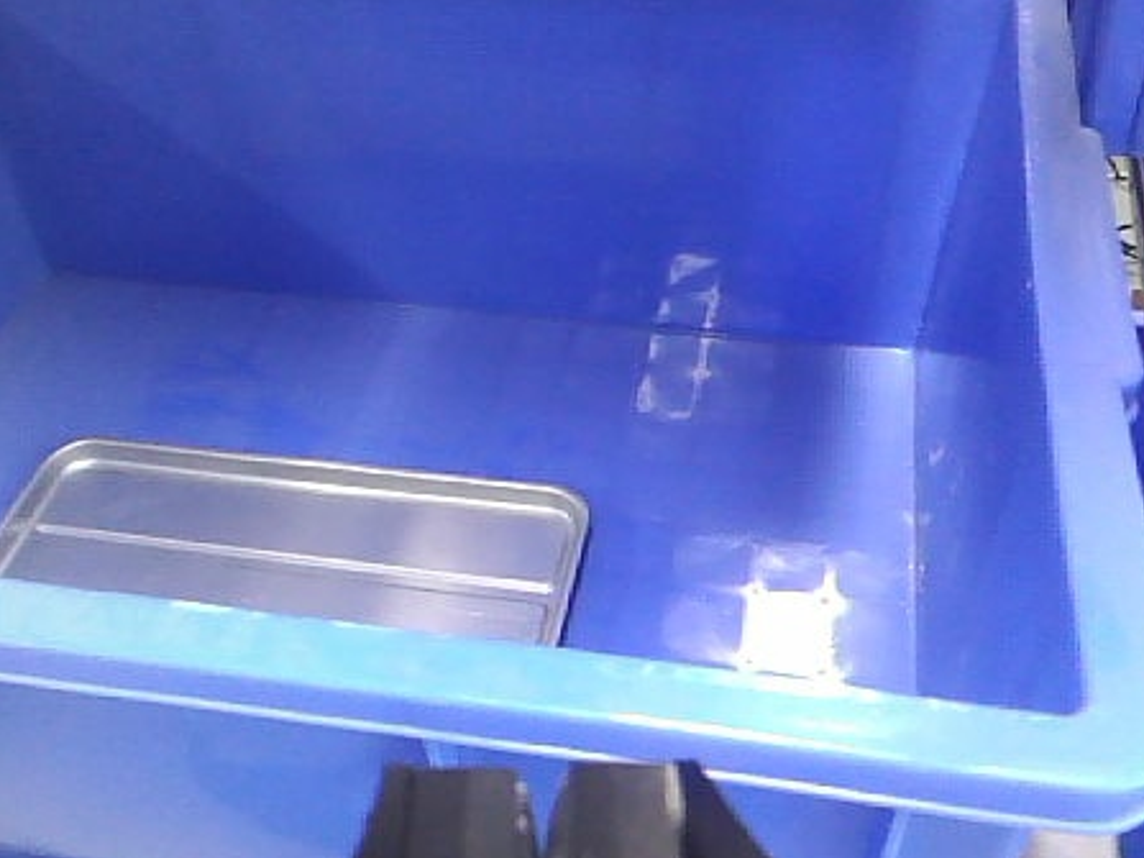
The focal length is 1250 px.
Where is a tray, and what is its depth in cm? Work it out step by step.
Position in the image: (293, 544)
Opposite edges: (16, 507), (578, 569)
Span in pixels = √((578 − 16)² + (569 − 507)²) = 565 px
Real span ≈ 23.9 cm
Depth = focal length × real span ÷ span in pixels = 1250 × 23.9 ÷ 565 = 52.9 cm
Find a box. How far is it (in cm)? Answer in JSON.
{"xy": [474, 674], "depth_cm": 25.4}
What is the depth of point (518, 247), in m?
0.572
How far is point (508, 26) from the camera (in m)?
0.500
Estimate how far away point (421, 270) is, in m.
0.593
